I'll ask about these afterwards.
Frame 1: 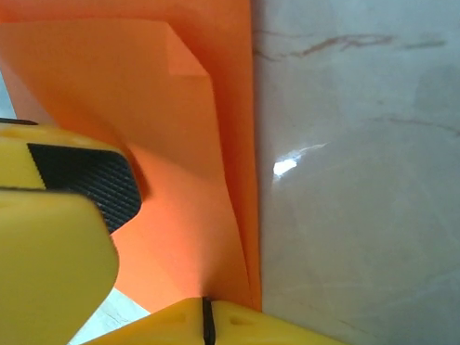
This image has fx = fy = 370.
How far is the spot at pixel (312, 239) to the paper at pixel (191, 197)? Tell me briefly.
About 2.6 cm, straight-line.
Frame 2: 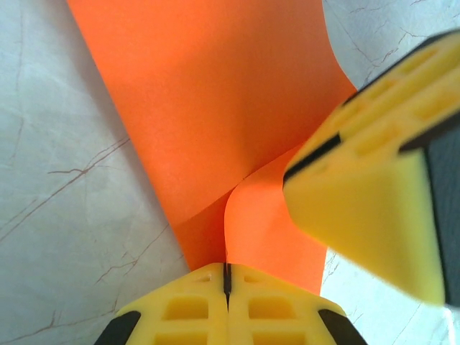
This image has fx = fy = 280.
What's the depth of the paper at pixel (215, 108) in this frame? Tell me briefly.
Around 8.9 cm.
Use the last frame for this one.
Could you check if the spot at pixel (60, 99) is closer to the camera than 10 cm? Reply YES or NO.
YES.
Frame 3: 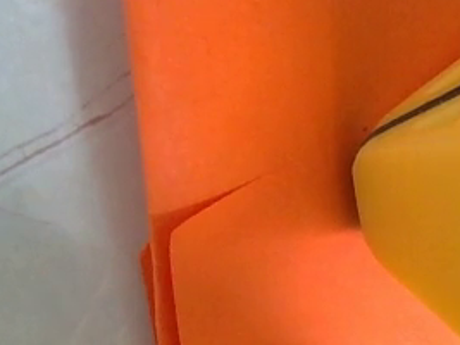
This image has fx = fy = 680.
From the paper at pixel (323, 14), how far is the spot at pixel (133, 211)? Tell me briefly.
Close to 3.0 cm.
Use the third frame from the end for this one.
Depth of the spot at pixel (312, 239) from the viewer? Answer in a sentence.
Its depth is about 6.3 cm.
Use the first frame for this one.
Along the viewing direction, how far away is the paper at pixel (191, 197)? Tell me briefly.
Looks like 7.5 cm.
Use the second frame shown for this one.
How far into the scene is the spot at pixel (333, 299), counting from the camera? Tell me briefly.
12.9 cm.
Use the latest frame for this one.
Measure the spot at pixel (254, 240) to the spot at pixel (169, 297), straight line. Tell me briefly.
About 1.1 cm, straight-line.
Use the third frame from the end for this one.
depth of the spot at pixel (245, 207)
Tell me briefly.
Maybe 6.8 cm.
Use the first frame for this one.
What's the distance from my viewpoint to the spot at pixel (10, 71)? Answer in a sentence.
It's about 10.5 cm away.
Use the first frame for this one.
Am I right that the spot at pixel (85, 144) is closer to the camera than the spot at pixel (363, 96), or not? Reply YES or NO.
NO.
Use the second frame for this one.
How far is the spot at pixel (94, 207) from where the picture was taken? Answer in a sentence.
It's 7.5 cm away.
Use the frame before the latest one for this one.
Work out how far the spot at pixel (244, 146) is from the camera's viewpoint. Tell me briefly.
Around 9.6 cm.
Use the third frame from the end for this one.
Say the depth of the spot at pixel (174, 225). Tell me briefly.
Close to 8.4 cm.
